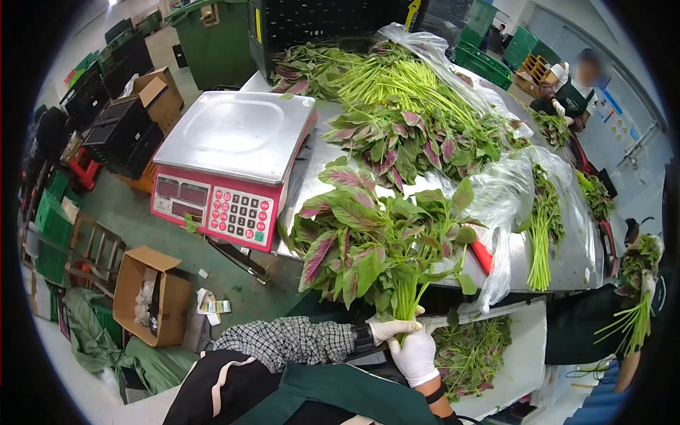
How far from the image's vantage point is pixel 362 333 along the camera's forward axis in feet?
1.11

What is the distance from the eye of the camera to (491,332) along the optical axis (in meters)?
0.69

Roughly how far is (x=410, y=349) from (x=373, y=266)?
0.20 meters

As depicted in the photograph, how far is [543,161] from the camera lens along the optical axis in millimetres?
561

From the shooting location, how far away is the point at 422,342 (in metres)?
0.33

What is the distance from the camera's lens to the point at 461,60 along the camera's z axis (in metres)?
1.31

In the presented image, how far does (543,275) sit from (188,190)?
85.4cm

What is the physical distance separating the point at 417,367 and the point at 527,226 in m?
0.47

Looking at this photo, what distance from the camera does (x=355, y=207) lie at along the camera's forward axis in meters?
0.30

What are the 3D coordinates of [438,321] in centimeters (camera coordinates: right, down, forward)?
(25.5, 30.3, 52.2)

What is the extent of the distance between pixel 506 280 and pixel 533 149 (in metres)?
0.55

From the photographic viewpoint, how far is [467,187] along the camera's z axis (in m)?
0.42

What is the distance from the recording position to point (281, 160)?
12.78 inches

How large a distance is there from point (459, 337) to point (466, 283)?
0.43 metres

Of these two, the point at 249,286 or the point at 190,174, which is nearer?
the point at 190,174

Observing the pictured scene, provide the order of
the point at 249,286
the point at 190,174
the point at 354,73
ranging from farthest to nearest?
1. the point at 249,286
2. the point at 354,73
3. the point at 190,174

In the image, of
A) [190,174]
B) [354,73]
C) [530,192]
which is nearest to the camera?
[190,174]

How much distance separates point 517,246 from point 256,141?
66.1 centimetres

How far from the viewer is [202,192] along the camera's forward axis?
0.32m

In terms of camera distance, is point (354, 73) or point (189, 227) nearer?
point (189, 227)

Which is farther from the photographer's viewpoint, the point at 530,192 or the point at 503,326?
the point at 503,326

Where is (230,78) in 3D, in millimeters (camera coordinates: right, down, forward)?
(-944, -1090, 1307)

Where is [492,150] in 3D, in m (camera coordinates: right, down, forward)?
(0.354, -0.156, 0.431)
